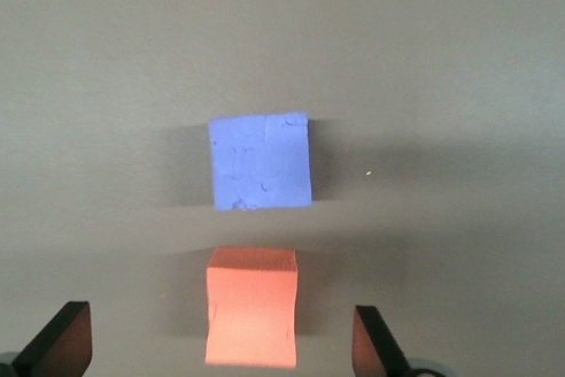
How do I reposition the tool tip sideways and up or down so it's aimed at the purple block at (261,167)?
1.7 cm right and 4.9 cm up
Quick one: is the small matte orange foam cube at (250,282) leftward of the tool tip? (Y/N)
N
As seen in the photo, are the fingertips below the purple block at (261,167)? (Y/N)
Y
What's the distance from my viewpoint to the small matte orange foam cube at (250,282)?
28.4 cm
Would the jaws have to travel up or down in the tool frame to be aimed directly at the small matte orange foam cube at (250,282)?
down
